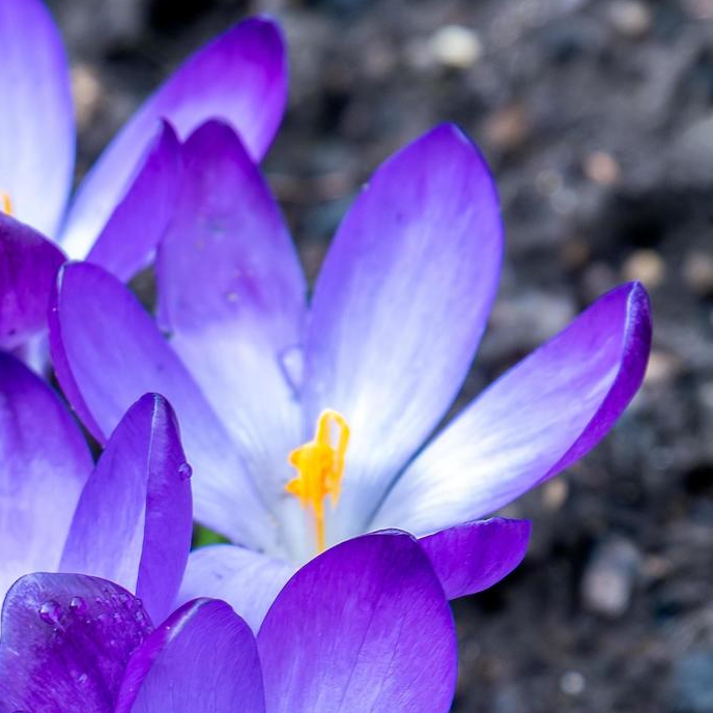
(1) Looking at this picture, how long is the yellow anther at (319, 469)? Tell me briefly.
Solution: The overall length of the yellow anther at (319, 469) works out to 1.2 centimetres.
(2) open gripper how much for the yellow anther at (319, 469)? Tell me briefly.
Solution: The yellow anther at (319, 469) is approximately 0.4 centimetres in width.
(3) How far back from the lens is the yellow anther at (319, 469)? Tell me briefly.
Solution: Looking through the camera, the yellow anther at (319, 469) is about 23.6 centimetres away.
